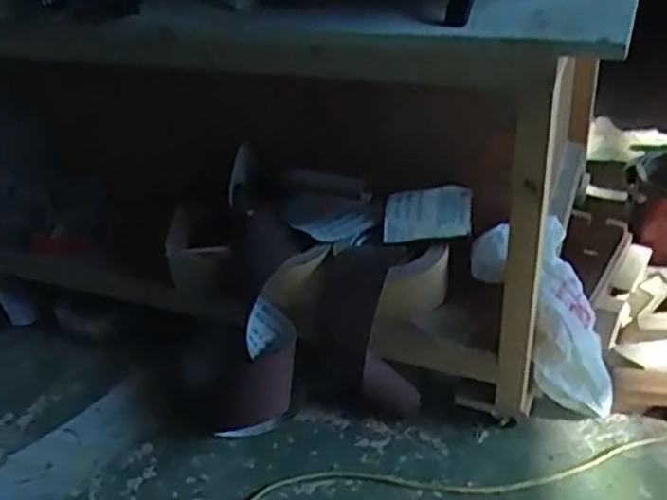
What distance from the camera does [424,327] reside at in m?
1.189

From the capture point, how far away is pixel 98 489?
3.971 feet

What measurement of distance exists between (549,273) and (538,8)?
0.403m

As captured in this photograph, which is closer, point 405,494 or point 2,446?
point 405,494

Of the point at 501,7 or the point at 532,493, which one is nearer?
the point at 501,7

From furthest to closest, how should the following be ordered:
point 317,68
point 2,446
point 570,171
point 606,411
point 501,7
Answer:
point 570,171 > point 2,446 > point 606,411 > point 317,68 > point 501,7

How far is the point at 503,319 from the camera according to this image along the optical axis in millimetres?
1095

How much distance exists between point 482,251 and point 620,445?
15.85 inches

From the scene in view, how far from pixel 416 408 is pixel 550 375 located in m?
0.232

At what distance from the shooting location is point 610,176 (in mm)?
1890

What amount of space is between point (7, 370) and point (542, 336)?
41.18 inches

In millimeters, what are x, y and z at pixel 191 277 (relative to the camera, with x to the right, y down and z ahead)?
(-261, 52, 1324)

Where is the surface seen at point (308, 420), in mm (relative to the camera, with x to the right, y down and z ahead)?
(-45, 309, 1300)

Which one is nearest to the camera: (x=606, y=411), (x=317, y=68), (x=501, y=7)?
(x=501, y=7)

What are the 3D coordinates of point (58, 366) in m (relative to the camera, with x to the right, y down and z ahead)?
(-0.558, 0.236, 1.450)

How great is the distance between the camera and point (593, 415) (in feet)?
4.106

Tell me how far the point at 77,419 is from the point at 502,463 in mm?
772

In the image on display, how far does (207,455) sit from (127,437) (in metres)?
0.173

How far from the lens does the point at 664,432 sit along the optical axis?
3.993 feet

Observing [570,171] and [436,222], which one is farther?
[570,171]

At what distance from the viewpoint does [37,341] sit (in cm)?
150.1

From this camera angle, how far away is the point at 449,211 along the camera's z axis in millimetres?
1222

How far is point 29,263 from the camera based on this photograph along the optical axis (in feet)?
4.558
